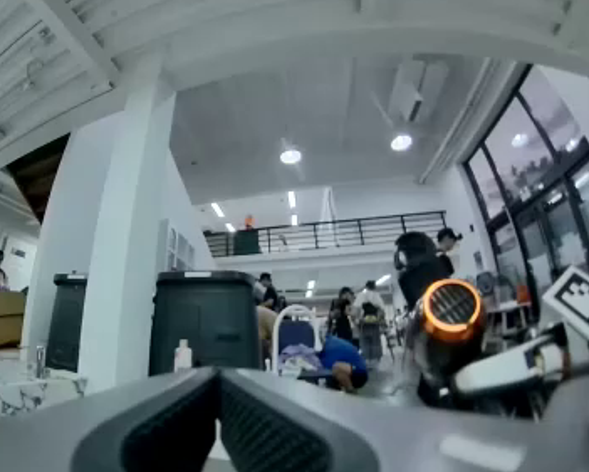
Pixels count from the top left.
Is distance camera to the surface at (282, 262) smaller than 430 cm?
Nope
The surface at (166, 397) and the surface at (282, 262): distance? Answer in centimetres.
683.7 cm
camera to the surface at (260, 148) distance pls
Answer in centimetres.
599.0 cm
